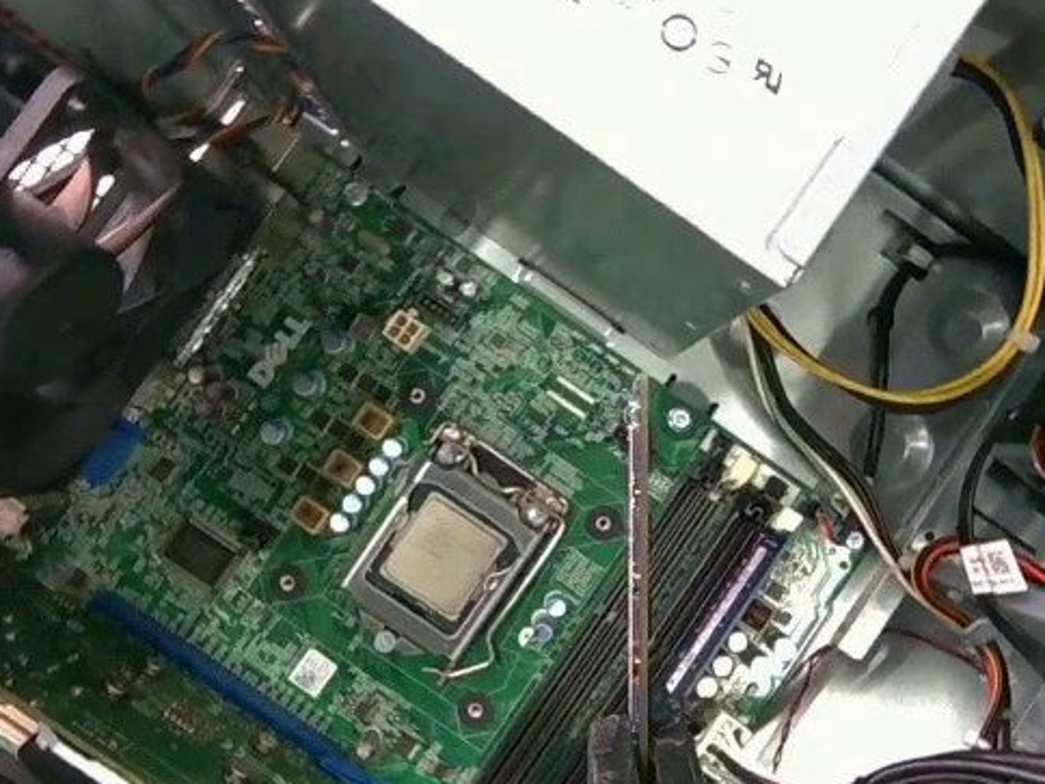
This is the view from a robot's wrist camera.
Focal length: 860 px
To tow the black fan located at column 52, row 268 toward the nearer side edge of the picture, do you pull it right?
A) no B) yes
A
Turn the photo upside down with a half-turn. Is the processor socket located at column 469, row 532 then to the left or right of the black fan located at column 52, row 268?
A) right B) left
B
